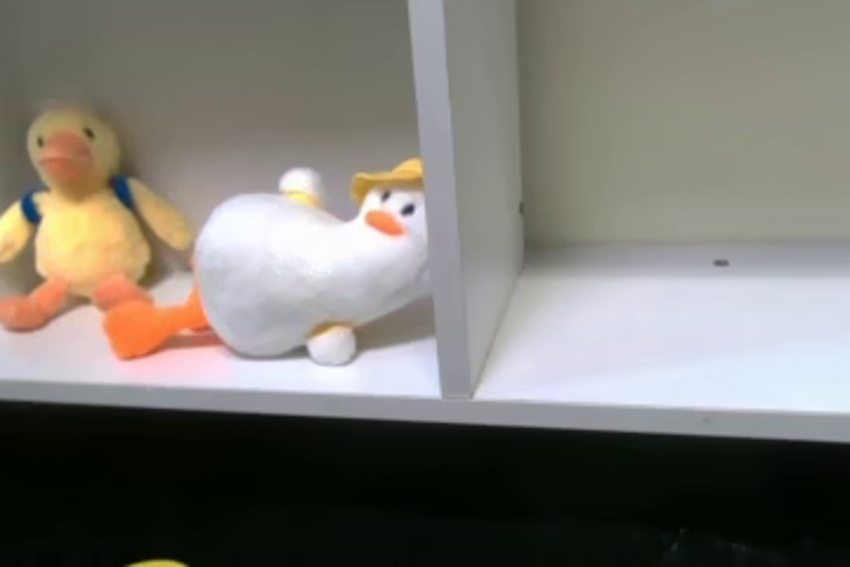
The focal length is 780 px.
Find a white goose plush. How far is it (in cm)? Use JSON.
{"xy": [308, 275], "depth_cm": 34.3}
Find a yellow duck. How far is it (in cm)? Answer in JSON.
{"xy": [93, 253], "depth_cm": 44.9}
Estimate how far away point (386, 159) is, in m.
0.46
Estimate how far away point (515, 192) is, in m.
0.44
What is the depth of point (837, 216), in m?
0.44
